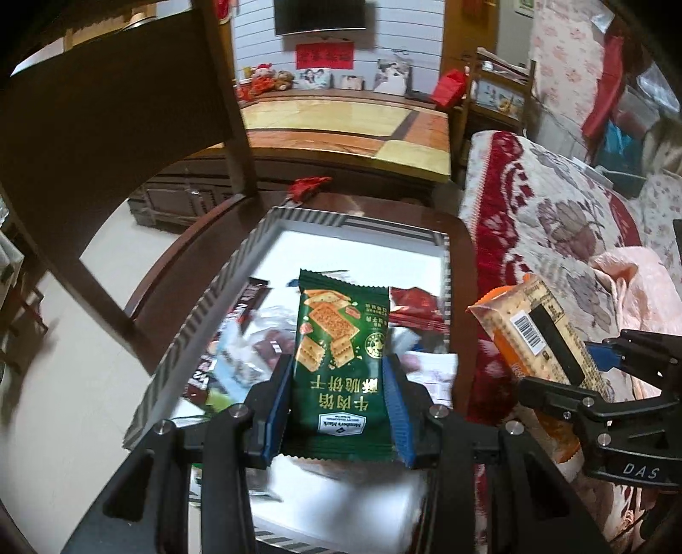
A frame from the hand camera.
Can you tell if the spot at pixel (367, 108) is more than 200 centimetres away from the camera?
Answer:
no
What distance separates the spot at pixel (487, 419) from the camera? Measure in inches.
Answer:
~7.9 inches
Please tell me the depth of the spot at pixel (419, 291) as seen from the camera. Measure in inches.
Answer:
~9.0 inches
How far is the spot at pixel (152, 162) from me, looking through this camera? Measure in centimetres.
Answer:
~23.3 centimetres
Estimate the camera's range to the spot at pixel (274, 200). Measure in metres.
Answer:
~0.413 metres
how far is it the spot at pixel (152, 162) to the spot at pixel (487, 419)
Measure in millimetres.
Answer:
~469 millimetres
